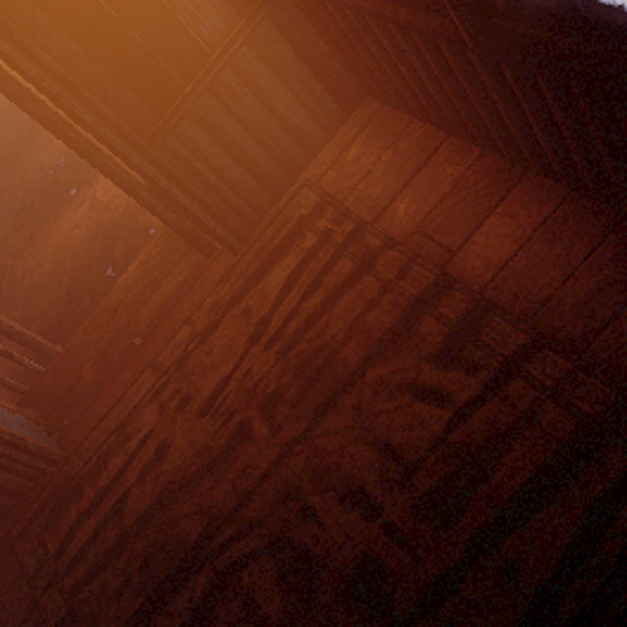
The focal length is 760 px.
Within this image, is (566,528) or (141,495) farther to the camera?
(141,495)

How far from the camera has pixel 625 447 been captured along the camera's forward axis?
8.88 ft

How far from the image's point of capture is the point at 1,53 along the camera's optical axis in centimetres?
298

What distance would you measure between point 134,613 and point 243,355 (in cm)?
134

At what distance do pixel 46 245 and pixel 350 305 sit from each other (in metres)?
4.57

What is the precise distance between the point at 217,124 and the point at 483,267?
146 cm

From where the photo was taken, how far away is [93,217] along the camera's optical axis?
6936 mm

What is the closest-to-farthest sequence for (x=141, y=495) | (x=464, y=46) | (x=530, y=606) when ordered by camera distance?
(x=530, y=606), (x=464, y=46), (x=141, y=495)

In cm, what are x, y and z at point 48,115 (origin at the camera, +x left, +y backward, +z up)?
(122, -339, 91)

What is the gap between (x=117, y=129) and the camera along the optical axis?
342 cm

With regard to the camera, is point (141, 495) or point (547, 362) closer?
point (547, 362)

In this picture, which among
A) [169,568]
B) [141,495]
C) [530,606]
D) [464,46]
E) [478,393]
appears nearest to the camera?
[530,606]

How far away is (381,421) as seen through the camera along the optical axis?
10.6ft

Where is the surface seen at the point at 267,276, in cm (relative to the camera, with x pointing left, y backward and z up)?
(26, -398, 19)

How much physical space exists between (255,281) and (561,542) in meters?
2.00

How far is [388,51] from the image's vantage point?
11.2ft

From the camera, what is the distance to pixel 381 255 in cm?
365

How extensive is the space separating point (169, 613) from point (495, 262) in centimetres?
210

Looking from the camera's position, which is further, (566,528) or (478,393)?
(478,393)

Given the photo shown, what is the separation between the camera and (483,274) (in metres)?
3.35

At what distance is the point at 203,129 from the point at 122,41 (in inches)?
23.2

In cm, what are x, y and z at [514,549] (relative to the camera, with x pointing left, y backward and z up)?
(-68, -272, -83)

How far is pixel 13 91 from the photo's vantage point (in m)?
3.24
